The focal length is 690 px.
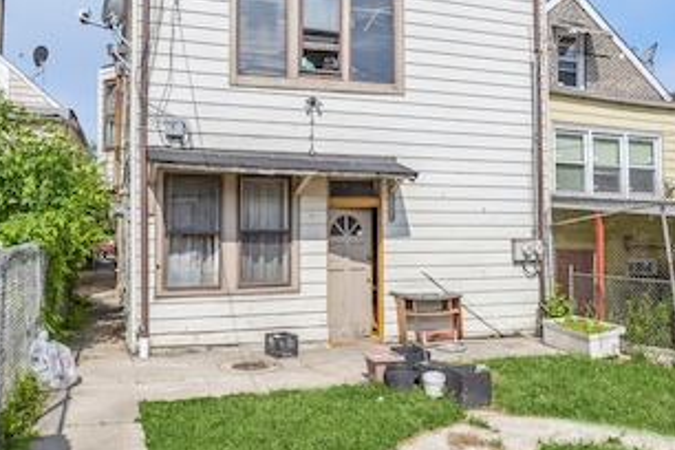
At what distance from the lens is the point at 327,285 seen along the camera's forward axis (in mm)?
10690

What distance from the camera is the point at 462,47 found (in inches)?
439

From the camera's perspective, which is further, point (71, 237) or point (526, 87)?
point (526, 87)

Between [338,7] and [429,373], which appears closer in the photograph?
[429,373]

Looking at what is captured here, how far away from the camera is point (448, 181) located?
1122 centimetres

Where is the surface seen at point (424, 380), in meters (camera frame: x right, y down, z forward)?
(0.95, 1.66, 7.85)

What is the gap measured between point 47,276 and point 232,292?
2.62m

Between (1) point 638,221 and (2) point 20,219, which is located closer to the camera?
(2) point 20,219

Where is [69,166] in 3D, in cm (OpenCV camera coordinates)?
(-378, -84, 965)

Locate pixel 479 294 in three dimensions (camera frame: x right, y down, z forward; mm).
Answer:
(2321, 1090, 11562)

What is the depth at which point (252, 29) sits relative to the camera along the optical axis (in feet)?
32.6

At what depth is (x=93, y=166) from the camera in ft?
35.1

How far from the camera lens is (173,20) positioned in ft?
31.0

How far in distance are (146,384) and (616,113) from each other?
39.5 feet

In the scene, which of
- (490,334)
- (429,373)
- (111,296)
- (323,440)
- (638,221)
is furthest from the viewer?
(111,296)

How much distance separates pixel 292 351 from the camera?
9.80 metres

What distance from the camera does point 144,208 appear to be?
9.29 metres

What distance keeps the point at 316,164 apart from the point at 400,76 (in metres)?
2.13

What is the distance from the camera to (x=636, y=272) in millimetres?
15904

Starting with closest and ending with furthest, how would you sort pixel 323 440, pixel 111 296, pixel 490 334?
pixel 323 440, pixel 490 334, pixel 111 296

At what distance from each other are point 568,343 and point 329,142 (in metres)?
4.69

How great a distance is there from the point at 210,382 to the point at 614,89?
14.5m

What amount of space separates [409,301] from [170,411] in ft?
14.6
